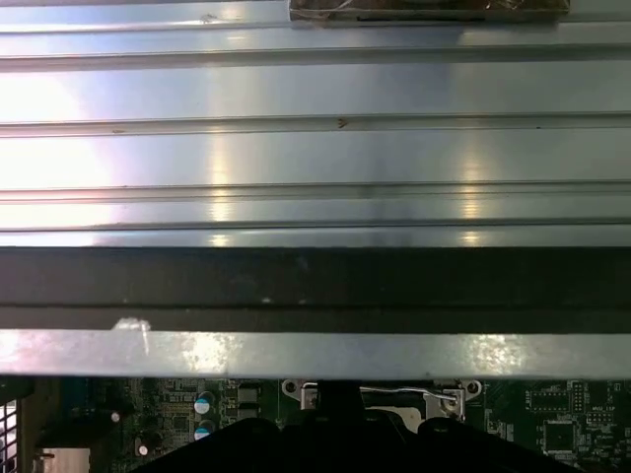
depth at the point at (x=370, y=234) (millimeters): 233
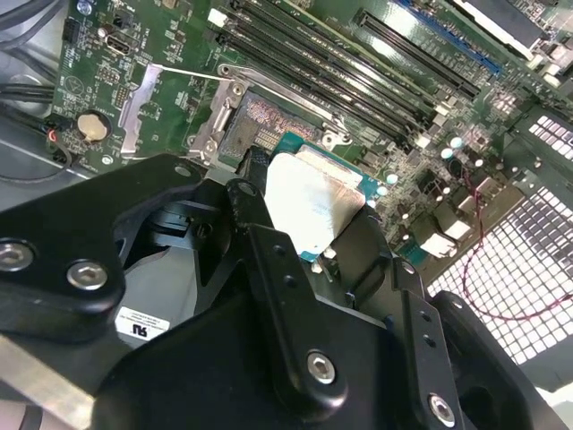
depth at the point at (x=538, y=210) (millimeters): 224
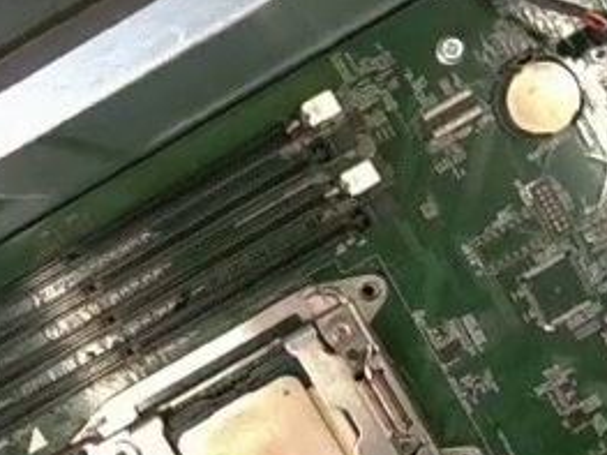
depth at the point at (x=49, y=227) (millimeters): 253
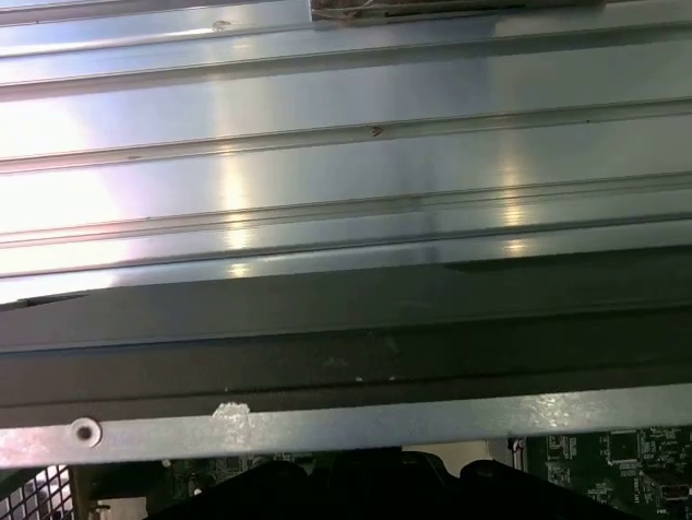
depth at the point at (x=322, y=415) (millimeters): 65
